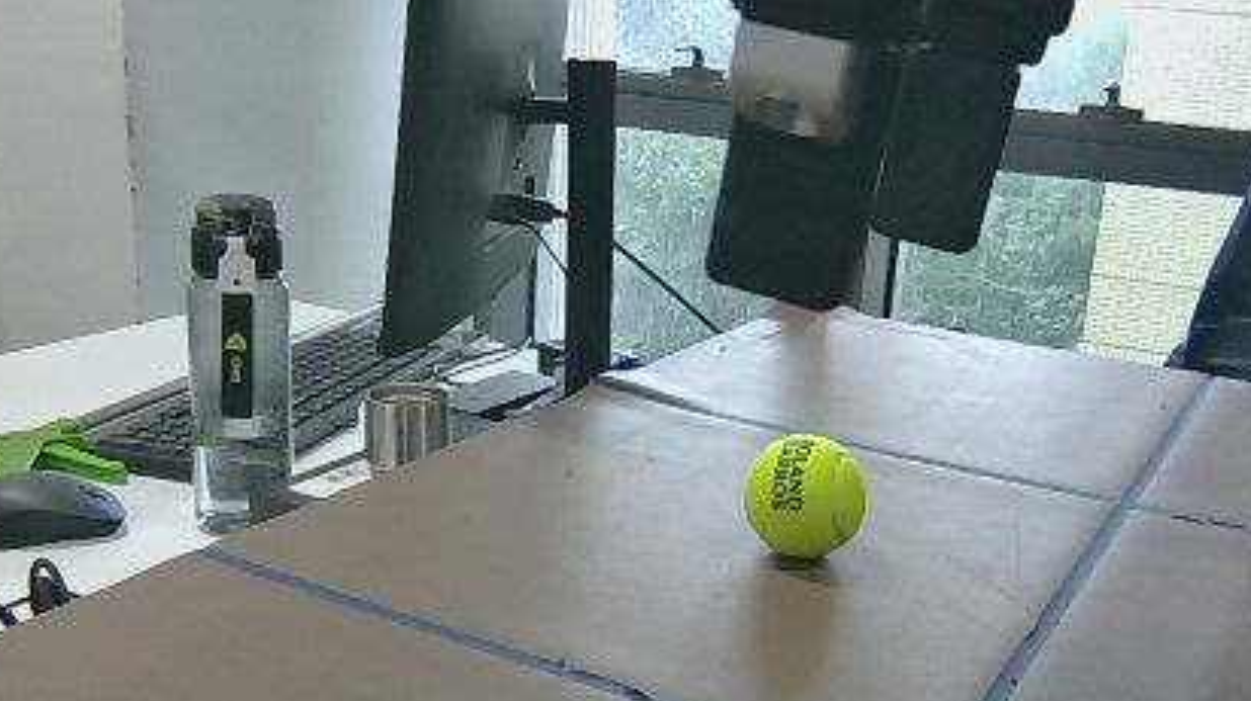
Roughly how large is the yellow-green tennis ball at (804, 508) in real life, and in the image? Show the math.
Physical span ≈ 6.8 cm
Opposite edges: (804, 435), (804, 556)
Span in pixels = 556 - 435 = 121 px
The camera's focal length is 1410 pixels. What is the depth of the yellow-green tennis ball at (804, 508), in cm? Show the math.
Distance from the camera = focal length * physical span / span in pixels = 1410 * 6.8 / 121 = 79.2 cm
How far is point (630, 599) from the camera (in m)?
0.724
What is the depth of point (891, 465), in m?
0.972
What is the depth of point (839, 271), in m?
0.292
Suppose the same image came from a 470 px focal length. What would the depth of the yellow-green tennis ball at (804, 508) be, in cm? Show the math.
Distance from the camera = focal length * physical span / span in pixels = 470 * 6.8 / 121 = 26.4 cm
